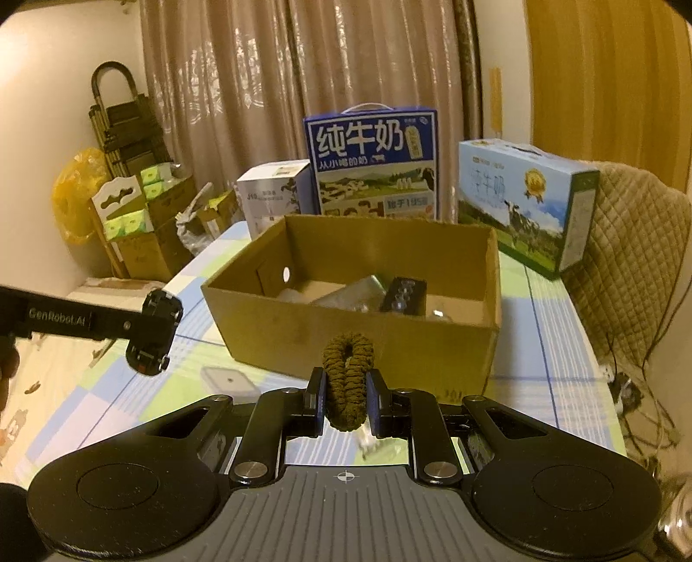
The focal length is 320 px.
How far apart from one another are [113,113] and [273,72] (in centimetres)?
99.5

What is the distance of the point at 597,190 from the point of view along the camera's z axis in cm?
43.1

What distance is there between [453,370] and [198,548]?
0.957ft

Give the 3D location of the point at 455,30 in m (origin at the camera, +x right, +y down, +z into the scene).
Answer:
(0.462, -1.136, 0.958)

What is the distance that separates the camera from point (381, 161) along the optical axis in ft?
1.666

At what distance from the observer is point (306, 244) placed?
20.90 inches

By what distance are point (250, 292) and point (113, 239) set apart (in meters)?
1.087

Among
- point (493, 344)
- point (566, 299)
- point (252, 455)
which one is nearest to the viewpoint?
point (252, 455)

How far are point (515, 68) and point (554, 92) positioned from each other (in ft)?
0.533

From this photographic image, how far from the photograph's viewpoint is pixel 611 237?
0.539 metres

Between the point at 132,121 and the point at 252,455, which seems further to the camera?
the point at 132,121

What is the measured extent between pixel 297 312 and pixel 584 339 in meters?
0.402

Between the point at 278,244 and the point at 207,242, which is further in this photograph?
the point at 207,242

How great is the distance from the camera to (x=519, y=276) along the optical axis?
0.521m

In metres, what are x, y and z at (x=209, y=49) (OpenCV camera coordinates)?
(-0.730, -1.331, 1.220)

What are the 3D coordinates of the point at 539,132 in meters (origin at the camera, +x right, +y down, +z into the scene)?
(0.413, -0.359, 0.537)

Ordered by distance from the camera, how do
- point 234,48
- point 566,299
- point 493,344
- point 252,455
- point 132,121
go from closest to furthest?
point 252,455, point 493,344, point 566,299, point 234,48, point 132,121

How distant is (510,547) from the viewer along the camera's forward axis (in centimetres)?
3.5

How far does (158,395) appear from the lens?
0.389 m

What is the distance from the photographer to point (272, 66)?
4.191 feet

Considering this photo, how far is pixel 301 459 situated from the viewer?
0.305 meters

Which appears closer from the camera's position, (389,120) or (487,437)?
(487,437)

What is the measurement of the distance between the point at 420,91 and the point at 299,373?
134.7 cm
